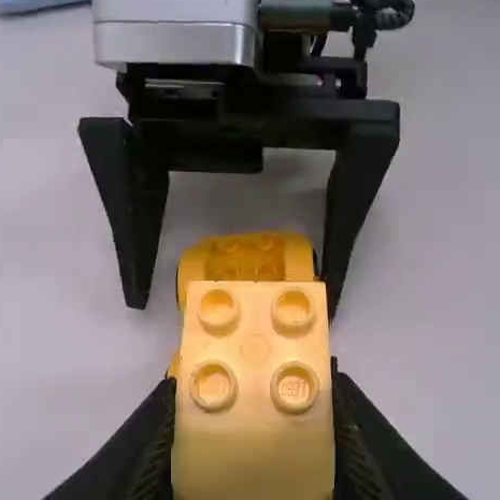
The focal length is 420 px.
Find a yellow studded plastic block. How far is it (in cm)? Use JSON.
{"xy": [255, 438], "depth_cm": 8.0}
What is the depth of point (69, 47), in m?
0.348
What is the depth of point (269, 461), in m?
0.079
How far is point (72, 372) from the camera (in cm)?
18.6
